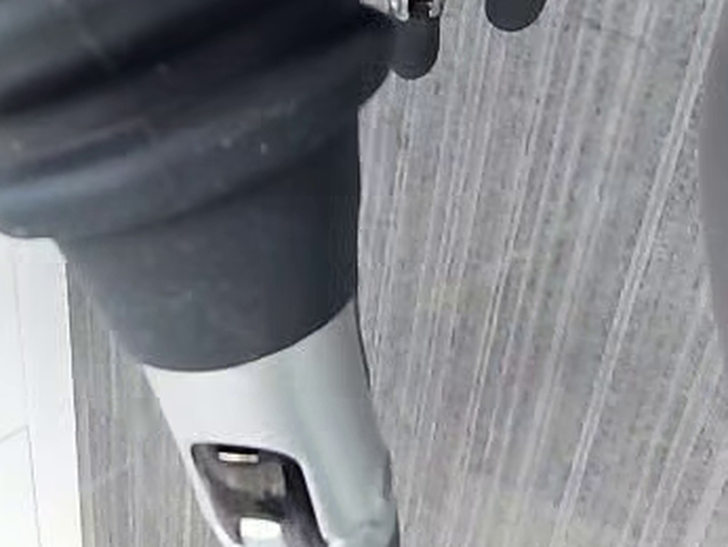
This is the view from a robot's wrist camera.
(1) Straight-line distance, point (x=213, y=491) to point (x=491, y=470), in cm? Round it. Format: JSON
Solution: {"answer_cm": 71}
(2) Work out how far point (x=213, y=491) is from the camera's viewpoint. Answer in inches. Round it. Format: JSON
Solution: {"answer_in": 3}
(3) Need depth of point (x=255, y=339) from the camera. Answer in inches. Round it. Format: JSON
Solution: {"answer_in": 3}
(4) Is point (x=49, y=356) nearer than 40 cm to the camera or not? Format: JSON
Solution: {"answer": false}
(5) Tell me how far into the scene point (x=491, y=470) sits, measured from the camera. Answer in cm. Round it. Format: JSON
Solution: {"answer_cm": 74}
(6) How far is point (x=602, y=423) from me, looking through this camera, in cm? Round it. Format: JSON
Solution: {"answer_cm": 68}
